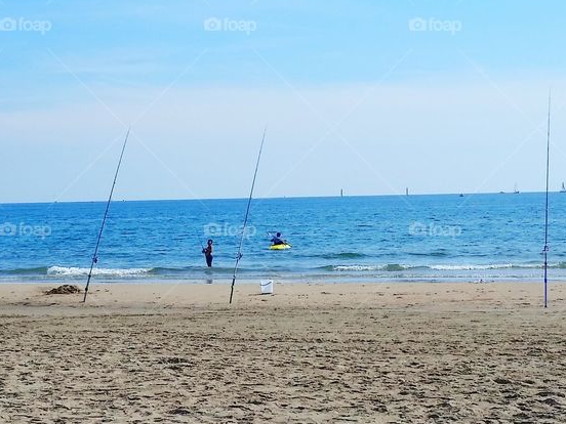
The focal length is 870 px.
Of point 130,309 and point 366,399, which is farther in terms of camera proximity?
point 130,309

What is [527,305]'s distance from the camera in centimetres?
1901

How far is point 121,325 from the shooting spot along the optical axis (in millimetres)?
15047

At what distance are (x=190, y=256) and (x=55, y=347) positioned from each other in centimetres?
3154

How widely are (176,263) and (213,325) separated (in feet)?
78.6

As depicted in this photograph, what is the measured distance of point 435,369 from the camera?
10.5m

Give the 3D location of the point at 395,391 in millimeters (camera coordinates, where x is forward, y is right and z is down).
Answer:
(9257, 1166, 1881)

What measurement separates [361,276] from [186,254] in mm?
16837

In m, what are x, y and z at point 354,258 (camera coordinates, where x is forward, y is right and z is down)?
(41.80, 3.36, 2.22)

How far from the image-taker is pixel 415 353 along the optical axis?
38.1ft

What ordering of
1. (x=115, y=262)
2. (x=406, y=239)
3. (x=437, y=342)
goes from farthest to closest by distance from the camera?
1. (x=406, y=239)
2. (x=115, y=262)
3. (x=437, y=342)

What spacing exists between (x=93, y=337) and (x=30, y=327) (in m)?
2.24

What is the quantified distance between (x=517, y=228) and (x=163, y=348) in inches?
2350

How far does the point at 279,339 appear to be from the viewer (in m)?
13.1

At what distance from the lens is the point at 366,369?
10512 mm

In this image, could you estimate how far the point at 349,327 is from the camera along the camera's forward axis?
14669 millimetres

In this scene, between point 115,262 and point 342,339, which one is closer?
point 342,339

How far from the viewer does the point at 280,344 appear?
41.3 feet

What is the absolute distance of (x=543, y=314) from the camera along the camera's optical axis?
1684 centimetres

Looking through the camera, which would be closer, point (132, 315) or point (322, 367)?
point (322, 367)

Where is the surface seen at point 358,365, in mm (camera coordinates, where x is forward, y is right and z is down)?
(10780, 914, 1874)

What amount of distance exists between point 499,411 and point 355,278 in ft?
68.9

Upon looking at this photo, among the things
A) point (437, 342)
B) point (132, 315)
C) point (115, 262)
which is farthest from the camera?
point (115, 262)
